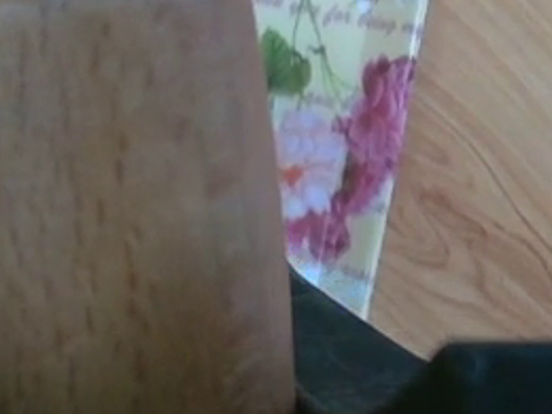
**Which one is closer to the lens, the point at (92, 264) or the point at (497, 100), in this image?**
The nearer one is the point at (92, 264).

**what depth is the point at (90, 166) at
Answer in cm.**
The depth is 7 centimeters.

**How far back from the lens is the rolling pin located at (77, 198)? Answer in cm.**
Somewhere near 7 centimeters.

